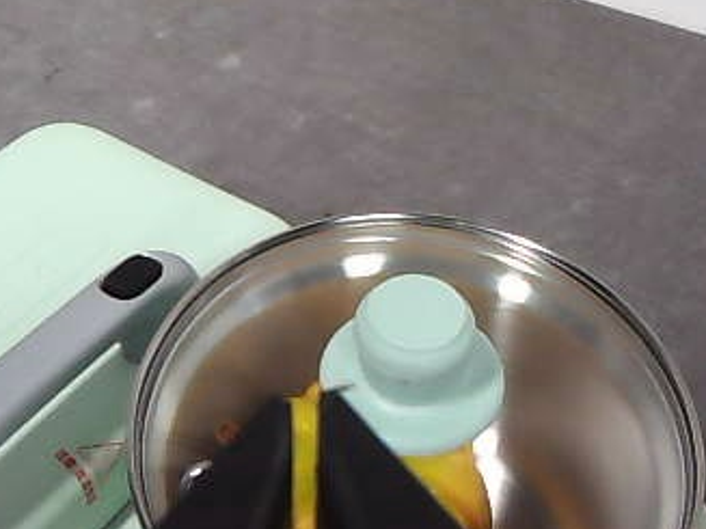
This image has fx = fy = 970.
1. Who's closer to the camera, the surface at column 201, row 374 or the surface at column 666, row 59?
the surface at column 201, row 374
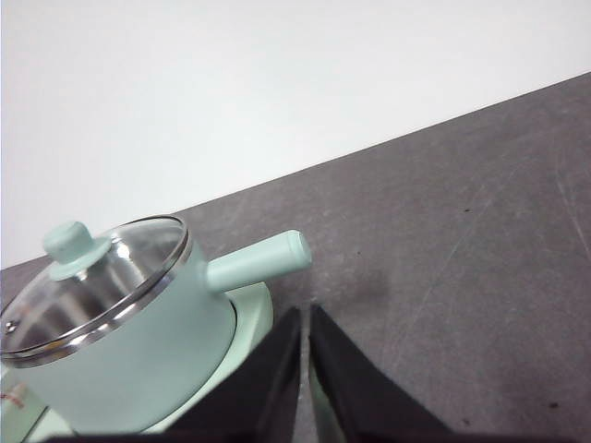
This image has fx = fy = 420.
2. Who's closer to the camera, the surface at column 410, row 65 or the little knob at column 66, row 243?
the little knob at column 66, row 243
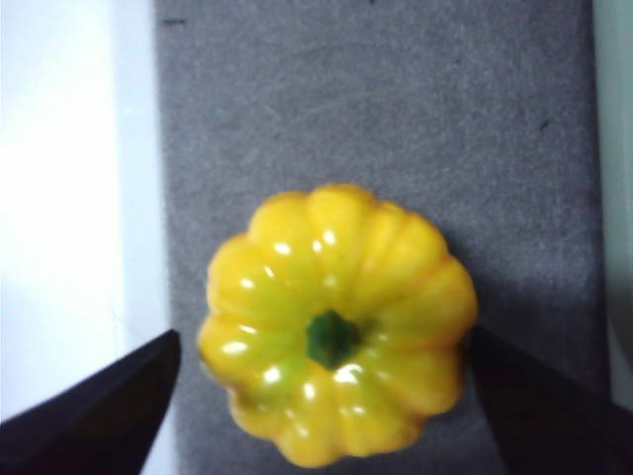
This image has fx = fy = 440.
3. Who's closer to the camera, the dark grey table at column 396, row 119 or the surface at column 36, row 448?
the surface at column 36, row 448
